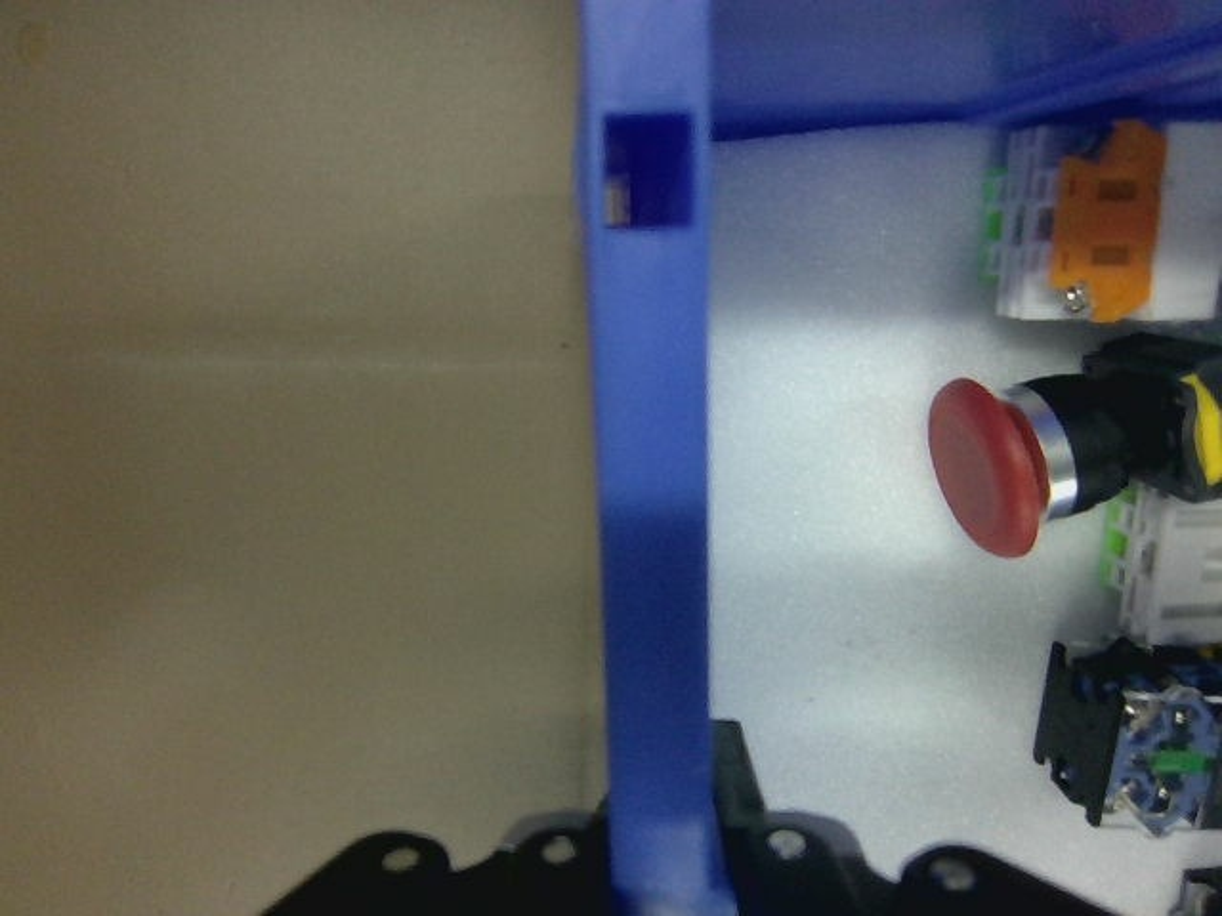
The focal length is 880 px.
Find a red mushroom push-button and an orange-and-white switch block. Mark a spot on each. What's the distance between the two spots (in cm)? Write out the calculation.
Red mushroom push-button: at (993, 468), depth ~ 17.7 cm
Orange-and-white switch block: at (1098, 237), depth ~ 17.1 cm
Offset across the image ~ 4.9 cm
Depth offset = 17.7 - 17.1 = 0.6 cm
Straight-line distance = sqrt(offset across the image**2 + depth offset**2) = sqrt(4.9**2 + 0.6**2) = 4.9 cm
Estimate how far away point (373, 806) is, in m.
0.274
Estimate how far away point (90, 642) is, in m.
0.258
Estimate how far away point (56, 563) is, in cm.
25.2
